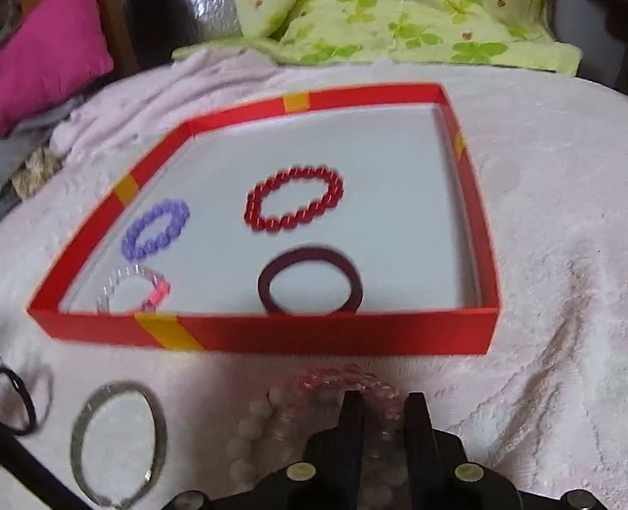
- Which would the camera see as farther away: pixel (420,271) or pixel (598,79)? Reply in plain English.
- Farther: pixel (598,79)
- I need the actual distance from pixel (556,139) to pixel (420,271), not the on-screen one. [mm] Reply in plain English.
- approx 223 millimeters
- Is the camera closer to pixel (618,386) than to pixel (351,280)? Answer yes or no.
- Yes.
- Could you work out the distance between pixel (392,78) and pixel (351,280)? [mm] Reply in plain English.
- Best guess: 385 millimeters.
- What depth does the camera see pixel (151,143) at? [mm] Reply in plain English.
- I'd estimate 466 millimeters.
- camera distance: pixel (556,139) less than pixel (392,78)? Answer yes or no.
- Yes.
